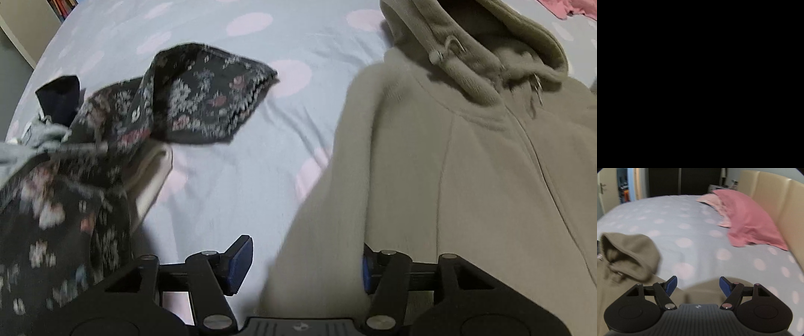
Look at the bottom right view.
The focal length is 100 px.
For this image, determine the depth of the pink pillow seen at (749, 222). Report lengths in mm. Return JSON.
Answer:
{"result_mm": 447}
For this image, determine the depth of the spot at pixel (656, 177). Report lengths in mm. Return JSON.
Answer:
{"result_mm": 1472}
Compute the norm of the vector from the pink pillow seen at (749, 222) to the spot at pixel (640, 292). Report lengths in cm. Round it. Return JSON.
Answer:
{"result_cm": 54}
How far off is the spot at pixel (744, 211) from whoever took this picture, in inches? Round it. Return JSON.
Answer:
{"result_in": 19}
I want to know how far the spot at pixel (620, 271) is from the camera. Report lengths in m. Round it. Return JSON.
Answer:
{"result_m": 0.23}
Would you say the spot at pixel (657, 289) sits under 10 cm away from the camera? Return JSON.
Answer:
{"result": true}
